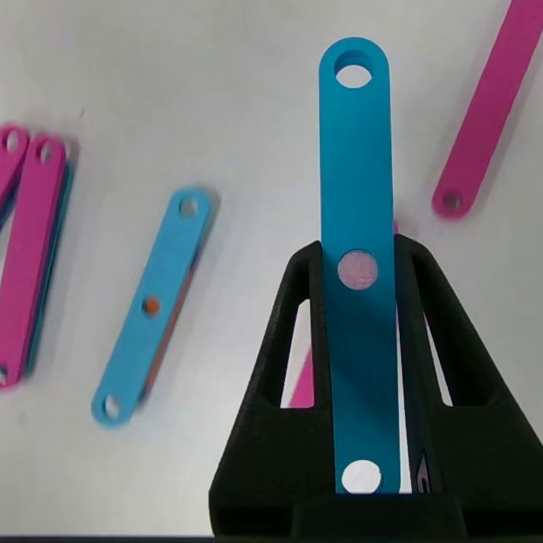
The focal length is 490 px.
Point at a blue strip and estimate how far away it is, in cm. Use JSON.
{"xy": [354, 108], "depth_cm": 12.9}
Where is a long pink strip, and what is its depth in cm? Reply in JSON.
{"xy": [42, 170], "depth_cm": 24.2}
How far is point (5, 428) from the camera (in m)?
0.250
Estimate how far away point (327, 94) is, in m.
0.130
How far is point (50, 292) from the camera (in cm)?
25.1
